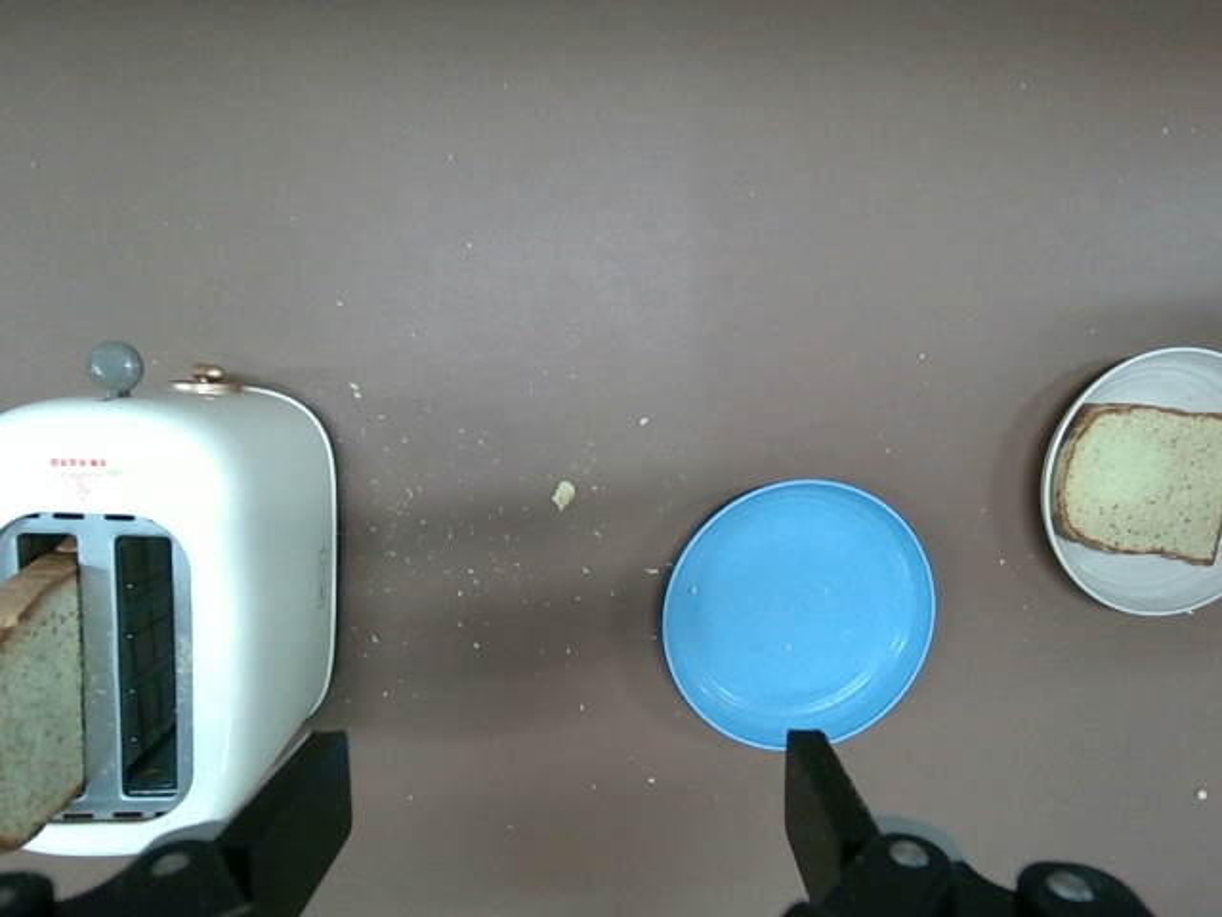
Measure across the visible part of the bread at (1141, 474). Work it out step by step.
Actual size ≈ 11.0 cm
Edges: (1132, 553), (1149, 405)
Size in the image = √((1149 - 1132)² + (553 - 405)²) = 149 px
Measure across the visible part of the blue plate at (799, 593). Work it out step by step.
Actual size ≈ 19.8 cm
Edges: (662, 636), (932, 591)
Size in the image = √((932 - 662)² + (636 - 591)²) = 274 px
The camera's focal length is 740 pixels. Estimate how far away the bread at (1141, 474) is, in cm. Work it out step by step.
Depth = focal length × actual size / size in the image = 740 × 11.0 / 149 = 54.6 cm
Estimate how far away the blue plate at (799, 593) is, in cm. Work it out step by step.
Depth = focal length × actual size / size in the image = 740 × 19.8 / 274 = 53.5 cm
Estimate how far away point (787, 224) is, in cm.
50.9
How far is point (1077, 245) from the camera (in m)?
0.530
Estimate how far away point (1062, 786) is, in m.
0.586
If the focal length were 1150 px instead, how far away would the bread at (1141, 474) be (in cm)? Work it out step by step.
Depth = focal length × actual size / size in the image = 1150 × 11.0 / 149 = 84.9 cm
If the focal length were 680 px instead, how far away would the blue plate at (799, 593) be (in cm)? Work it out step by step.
Depth = focal length × actual size / size in the image = 680 × 19.8 / 274 = 49.1 cm
